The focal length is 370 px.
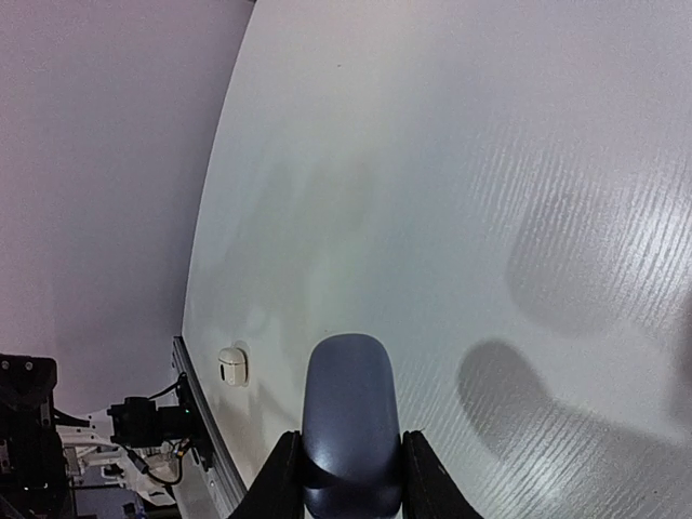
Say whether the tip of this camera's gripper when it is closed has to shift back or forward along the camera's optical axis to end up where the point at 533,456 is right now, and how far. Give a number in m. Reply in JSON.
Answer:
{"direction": "forward", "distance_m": 0.048}

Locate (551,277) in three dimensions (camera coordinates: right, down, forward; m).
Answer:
(0.091, 0.008, 0.146)

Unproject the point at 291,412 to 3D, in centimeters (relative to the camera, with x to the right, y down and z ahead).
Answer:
(-5.2, 14.2, 31.9)

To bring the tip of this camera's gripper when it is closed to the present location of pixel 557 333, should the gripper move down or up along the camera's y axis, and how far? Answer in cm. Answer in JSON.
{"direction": "up", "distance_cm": 2.0}

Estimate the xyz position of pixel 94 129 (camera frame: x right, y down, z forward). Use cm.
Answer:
(-44.2, -22.6, 51.3)

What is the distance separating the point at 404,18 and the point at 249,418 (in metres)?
0.431

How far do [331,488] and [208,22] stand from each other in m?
0.727

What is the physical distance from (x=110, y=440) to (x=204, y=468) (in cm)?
16.9

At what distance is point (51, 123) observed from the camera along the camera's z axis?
462mm

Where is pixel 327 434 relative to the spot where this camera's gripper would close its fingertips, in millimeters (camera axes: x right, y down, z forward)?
(-6, -10, -11)

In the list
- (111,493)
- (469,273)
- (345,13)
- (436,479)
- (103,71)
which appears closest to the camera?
(436,479)

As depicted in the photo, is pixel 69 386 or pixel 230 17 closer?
pixel 230 17

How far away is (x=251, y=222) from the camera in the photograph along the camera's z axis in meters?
0.414

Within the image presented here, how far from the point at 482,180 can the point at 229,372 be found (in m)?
0.342

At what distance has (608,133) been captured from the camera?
0.125m

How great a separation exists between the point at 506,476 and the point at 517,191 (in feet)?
0.463

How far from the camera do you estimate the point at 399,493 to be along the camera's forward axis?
75 millimetres

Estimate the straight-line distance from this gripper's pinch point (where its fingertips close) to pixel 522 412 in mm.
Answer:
101

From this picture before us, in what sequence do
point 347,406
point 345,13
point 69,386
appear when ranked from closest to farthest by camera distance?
point 347,406
point 345,13
point 69,386

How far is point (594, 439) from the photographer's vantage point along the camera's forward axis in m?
0.120

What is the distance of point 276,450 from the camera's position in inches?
3.15

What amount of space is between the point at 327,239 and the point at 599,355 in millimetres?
209

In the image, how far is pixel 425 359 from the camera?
20.2 centimetres

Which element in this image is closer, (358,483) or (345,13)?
(358,483)

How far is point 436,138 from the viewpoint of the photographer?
20.5cm

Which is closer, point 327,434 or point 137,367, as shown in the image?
point 327,434

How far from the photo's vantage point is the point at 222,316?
48.1 cm
